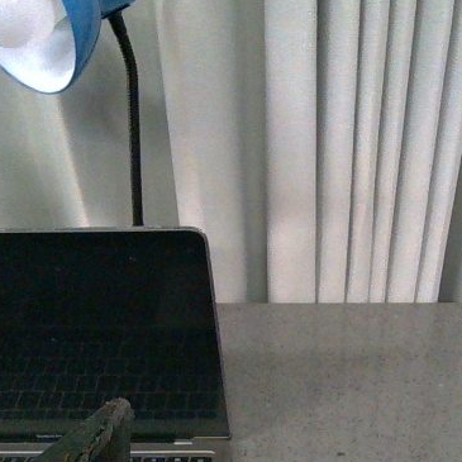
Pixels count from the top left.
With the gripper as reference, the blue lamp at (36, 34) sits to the left.
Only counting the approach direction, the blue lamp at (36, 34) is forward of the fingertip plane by 312 mm.
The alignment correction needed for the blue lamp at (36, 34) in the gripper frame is 182 mm to the left and 57 mm up.
